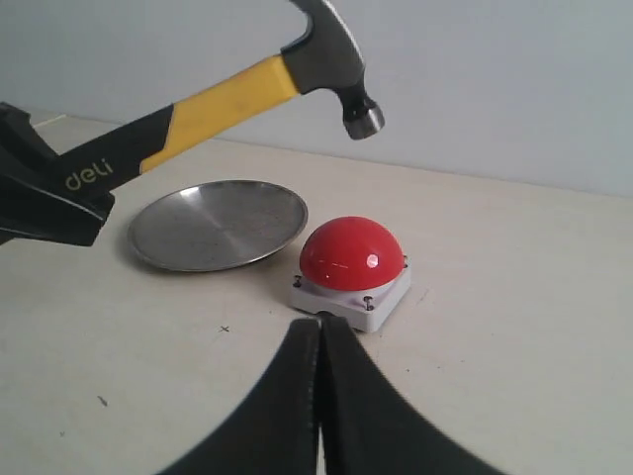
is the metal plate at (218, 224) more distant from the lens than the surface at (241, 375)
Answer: yes
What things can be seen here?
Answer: Hammer, metal plate, red dome button, black gripper, tabletop
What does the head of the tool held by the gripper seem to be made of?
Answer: It seems to be made of metal.
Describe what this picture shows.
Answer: A black gripper holds a hammer with a yellow and black handle above a pale tabletop, where a shiny round plate and a red dome button on a white base are sitting.
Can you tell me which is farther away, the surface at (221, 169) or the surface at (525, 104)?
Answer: the surface at (221, 169)
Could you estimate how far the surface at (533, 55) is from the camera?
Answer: 22.8 inches
